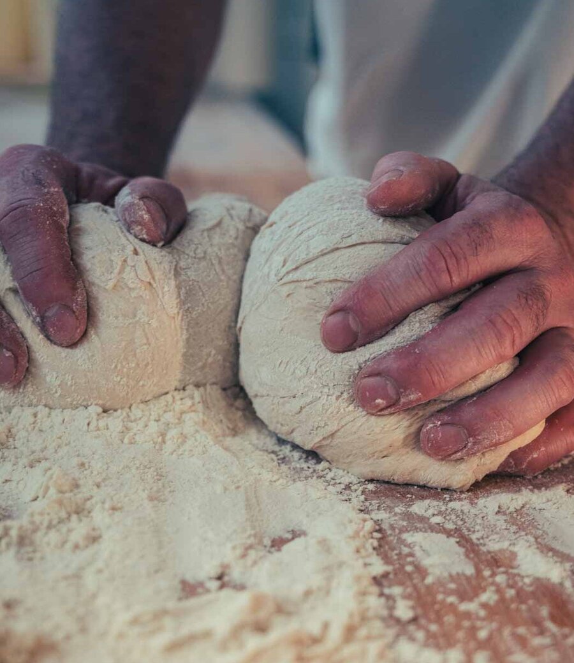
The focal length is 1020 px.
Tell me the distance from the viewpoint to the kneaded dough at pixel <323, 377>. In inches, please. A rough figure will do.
15 inches from the camera.
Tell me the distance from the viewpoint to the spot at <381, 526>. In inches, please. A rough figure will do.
14 inches from the camera.
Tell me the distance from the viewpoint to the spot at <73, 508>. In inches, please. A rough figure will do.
14 inches from the camera.
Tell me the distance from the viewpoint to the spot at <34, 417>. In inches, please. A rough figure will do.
16 inches from the camera.
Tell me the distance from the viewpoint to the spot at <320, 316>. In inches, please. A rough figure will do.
15 inches from the camera.
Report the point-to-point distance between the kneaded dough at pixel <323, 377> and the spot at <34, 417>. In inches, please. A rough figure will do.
4 inches or so.
